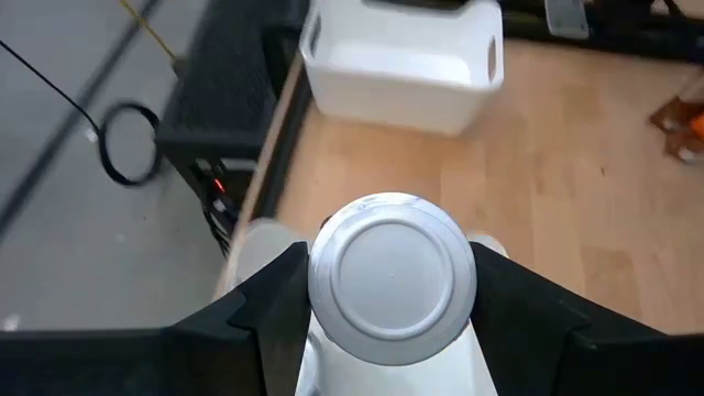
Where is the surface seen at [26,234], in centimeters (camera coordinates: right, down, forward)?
(-111.6, 11.4, 120.0)

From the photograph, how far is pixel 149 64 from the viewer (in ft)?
5.15

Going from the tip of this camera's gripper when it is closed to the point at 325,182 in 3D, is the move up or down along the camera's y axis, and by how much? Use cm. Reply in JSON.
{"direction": "up", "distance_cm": 3.9}

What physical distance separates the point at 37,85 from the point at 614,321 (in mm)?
2065

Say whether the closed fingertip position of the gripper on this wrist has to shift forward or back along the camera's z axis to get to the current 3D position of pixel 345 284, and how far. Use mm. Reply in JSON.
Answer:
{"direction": "back", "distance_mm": 19}

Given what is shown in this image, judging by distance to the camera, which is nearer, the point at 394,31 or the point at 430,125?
the point at 430,125

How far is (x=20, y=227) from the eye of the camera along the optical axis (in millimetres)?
1212

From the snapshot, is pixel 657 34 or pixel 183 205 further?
pixel 183 205

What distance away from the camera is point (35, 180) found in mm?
1294

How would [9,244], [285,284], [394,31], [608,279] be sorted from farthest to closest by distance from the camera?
[9,244] → [394,31] → [608,279] → [285,284]

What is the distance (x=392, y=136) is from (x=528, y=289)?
0.34m

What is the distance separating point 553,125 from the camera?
1.348 ft

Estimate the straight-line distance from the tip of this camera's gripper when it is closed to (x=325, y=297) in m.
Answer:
0.03

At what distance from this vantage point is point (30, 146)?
1.36m

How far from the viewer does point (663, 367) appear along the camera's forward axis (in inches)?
1.65

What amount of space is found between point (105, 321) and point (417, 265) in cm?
131.1

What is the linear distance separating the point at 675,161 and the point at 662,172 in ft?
0.08

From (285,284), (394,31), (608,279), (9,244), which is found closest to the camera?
(285,284)

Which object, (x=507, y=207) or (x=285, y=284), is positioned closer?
(x=285, y=284)

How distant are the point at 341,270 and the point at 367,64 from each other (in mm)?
397

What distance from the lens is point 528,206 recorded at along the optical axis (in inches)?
14.29

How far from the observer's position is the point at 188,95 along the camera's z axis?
0.77 meters

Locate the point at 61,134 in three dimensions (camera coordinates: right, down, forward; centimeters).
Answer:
(-115.7, -26.2, 138.7)

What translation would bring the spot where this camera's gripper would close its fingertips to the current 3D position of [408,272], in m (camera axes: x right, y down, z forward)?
(0.003, -0.001, -0.020)

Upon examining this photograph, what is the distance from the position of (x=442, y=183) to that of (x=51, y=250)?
138.2cm

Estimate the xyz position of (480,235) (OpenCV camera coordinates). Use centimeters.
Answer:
(12.2, 3.4, 34.6)

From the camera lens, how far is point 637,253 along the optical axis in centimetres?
34.2
